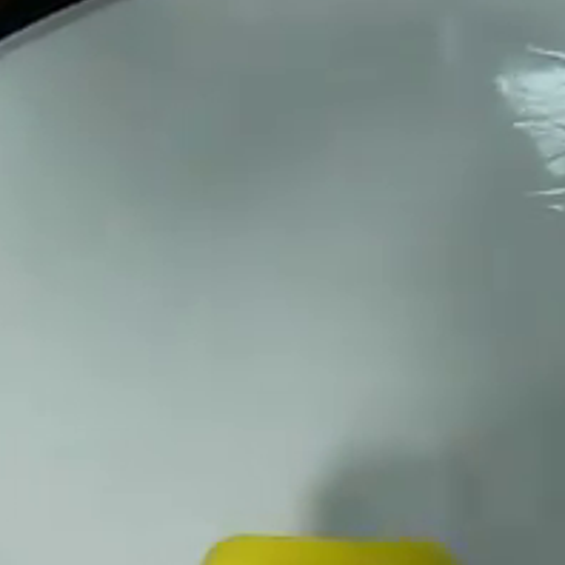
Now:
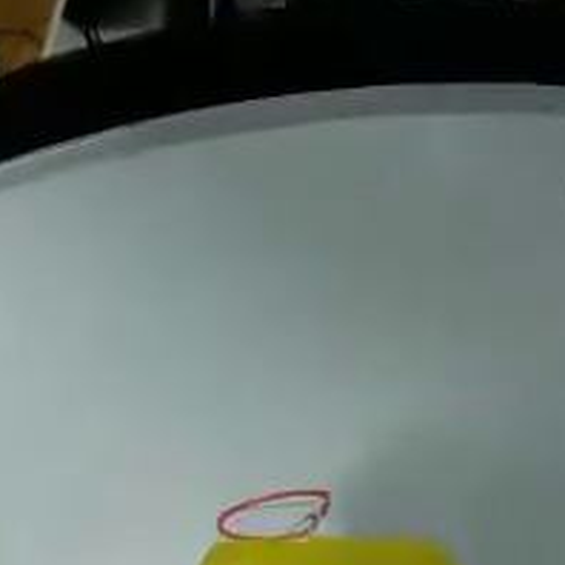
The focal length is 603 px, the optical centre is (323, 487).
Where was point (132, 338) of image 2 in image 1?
[507, 4]
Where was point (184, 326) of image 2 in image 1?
[538, 0]
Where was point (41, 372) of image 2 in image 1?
[445, 20]
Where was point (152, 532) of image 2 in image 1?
out of view
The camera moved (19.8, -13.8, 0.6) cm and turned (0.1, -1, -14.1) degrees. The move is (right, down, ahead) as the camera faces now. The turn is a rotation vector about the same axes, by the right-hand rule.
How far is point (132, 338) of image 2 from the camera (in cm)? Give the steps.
Same point in image 1: (507, 4)
Lens distortion: too large to triangulate
Depth by eye ~ 18.7 cm
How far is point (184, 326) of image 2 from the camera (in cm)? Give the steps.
Same point in image 1: (538, 0)
Lens distortion: too large to triangulate
Depth by eye ~ 18.6 cm
